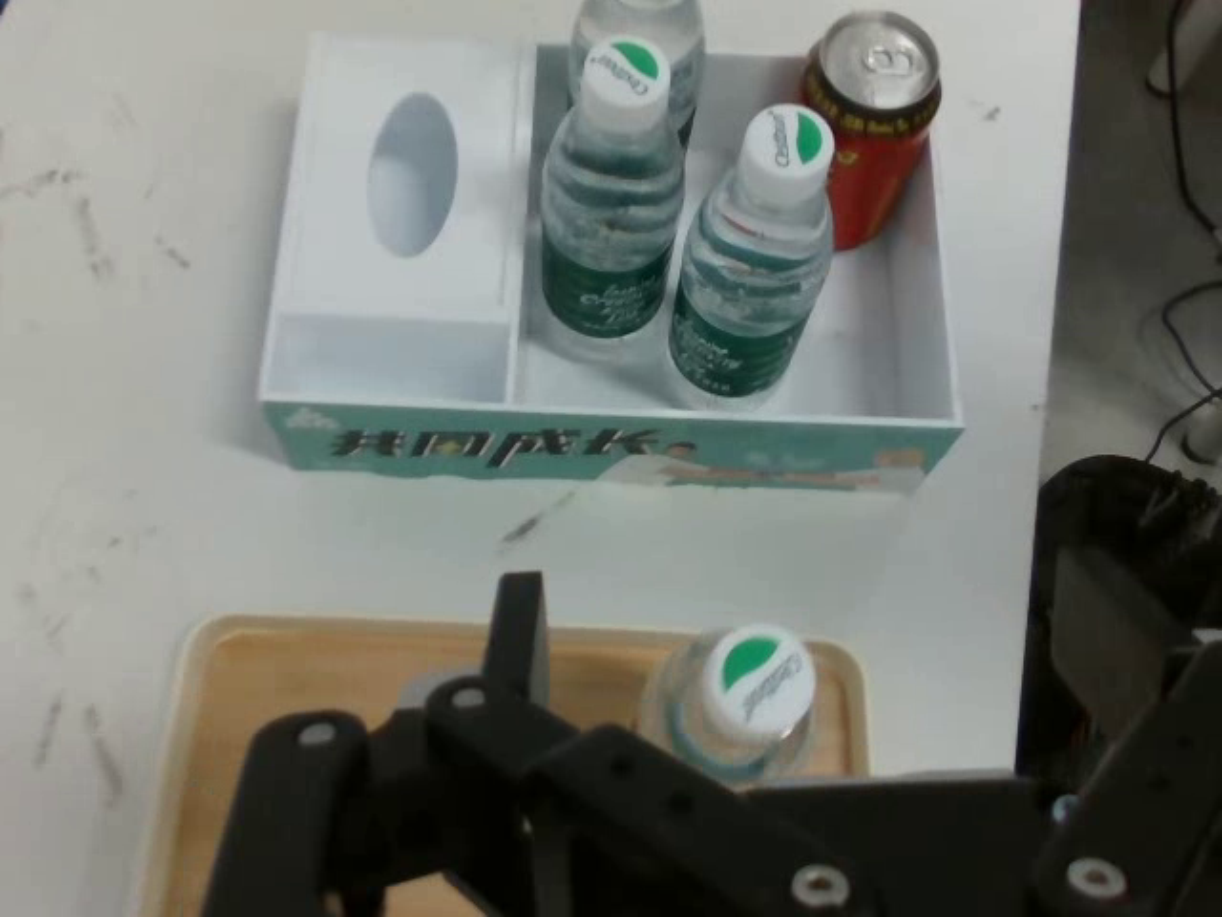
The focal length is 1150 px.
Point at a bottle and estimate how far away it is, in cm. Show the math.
Location: (757, 253)
Edges: (685, 244), (826, 272)
Apparent size = sqrt((826 - 685)^2 + (272 - 244)^2) = 144 px
True size: about 5.7 cm
Depth = focal length * true size / apparent size = 1150 * 5.7 / 144 = 45.5 cm
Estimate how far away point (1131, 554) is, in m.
0.966
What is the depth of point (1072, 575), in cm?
17.6
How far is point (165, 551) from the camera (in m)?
0.534
